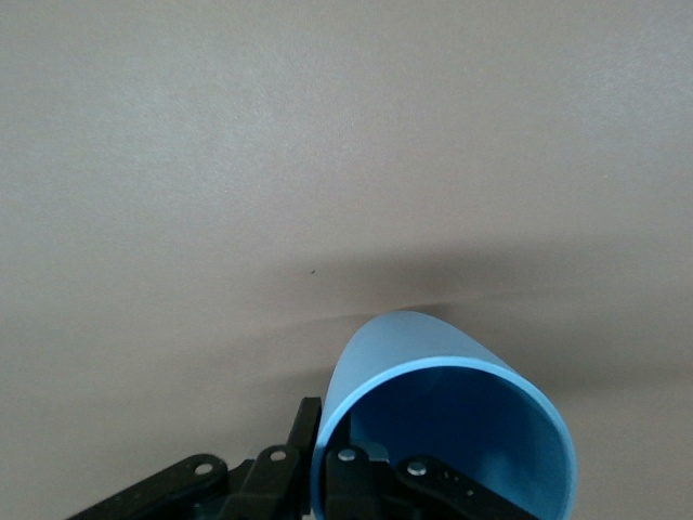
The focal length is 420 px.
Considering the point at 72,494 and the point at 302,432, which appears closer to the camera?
the point at 302,432

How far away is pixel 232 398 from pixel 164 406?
4.0cm

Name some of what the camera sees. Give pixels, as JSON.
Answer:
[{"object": "blue cup", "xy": [433, 374]}]

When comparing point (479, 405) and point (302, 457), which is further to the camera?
point (479, 405)

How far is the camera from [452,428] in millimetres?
200

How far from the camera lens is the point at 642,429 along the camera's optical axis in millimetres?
252

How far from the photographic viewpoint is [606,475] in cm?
25.6

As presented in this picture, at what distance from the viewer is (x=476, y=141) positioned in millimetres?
219

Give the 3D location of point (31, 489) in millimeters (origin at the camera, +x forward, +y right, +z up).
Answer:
(249, -189, -134)

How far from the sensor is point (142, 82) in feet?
0.687

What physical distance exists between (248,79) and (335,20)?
2.05 inches

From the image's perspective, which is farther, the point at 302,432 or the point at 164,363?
the point at 164,363

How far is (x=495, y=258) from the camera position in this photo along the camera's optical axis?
0.757ft

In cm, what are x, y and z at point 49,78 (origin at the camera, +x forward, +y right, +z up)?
(20.8, -15.0, 9.3)

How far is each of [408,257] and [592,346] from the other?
0.397 feet

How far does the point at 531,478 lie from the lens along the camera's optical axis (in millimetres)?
144

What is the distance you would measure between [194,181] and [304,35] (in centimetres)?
9.3

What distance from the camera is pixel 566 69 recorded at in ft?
0.702
